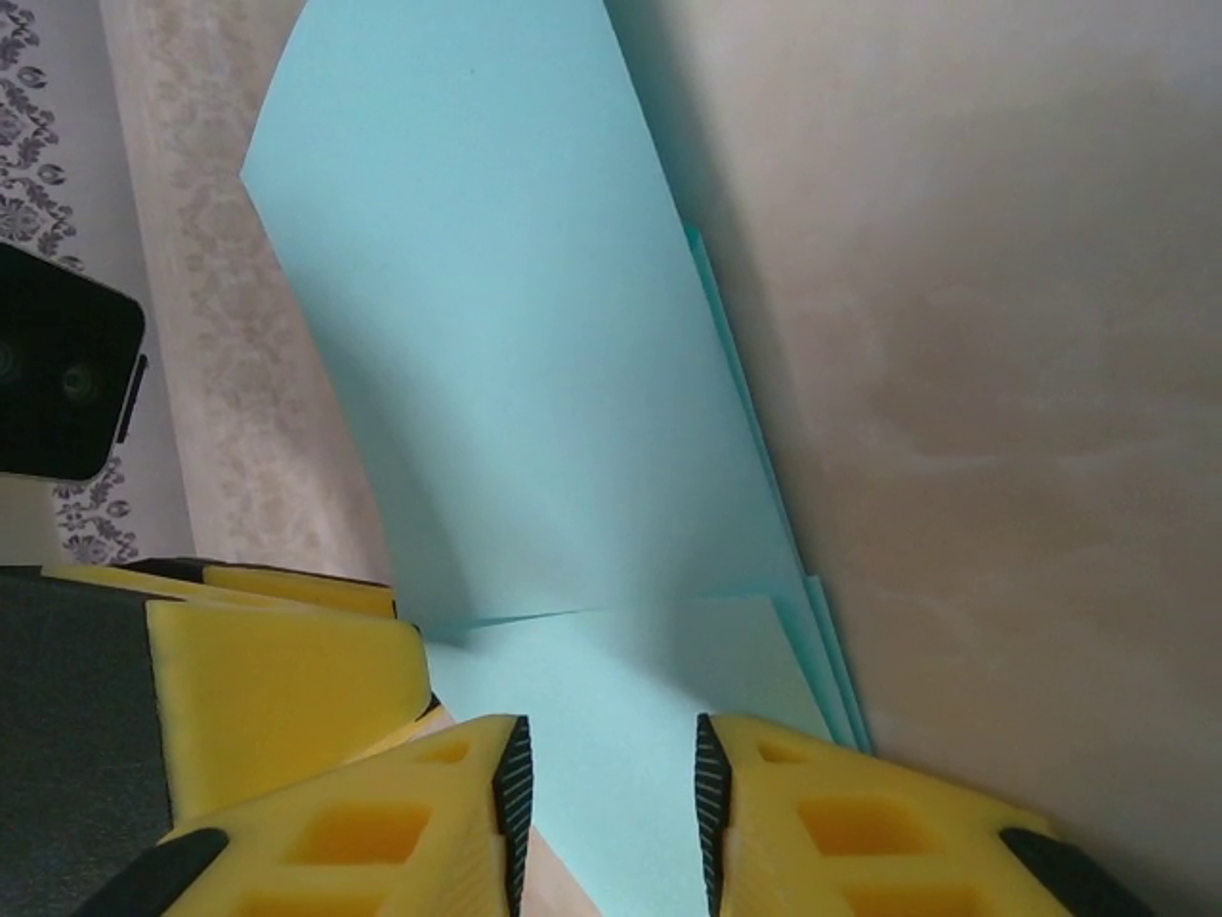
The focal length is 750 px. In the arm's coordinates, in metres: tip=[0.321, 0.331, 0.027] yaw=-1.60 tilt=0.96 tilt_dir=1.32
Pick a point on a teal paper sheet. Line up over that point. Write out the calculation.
Teal paper sheet: at (613, 692)
Going straight down, the gripper lands at: (684, 719)
Gap right in the picture ≈ -0.014 m
Gap up in the picture ≈ -0.002 m
Picture right, in the arm's axes = (cos(yaw), sin(yaw)) = (cos(-1.60), sin(-1.60)) = (-0.029, -1.000)
Picture up, in the arm's axes = (-sin(yaw), cos(yaw)) = (1.000, -0.029)
Move = gap right · picture right + gap up · picture up = -0.014 · (-0.029, -1.000) + (-0.002) · (1.000, -0.029) = (-0.002, 0.014) m
New position = tip + move = (0.321, 0.331) + (-0.002, 0.014) = (0.319, 0.345) m
Distance to move = √((-0.002)² + 0.014²) = 0.014 m
Lined up before the move (within 0.02 m)? 0.014 < 0.02, so yes
